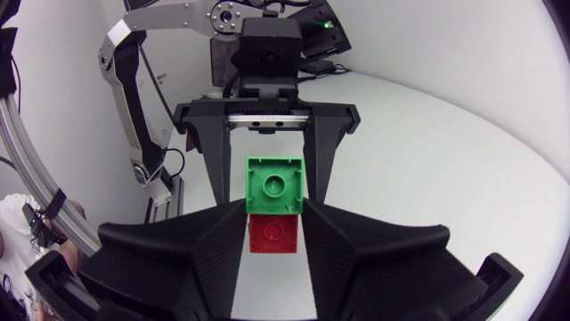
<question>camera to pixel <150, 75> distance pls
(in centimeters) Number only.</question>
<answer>225.0</answer>
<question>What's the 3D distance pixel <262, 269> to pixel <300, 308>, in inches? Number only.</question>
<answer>3.6</answer>
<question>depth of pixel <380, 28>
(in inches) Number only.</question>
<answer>25.2</answer>
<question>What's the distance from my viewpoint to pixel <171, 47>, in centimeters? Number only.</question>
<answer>221.9</answer>
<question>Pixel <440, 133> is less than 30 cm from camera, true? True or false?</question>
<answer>false</answer>
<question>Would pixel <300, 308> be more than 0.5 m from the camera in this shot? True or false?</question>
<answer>false</answer>
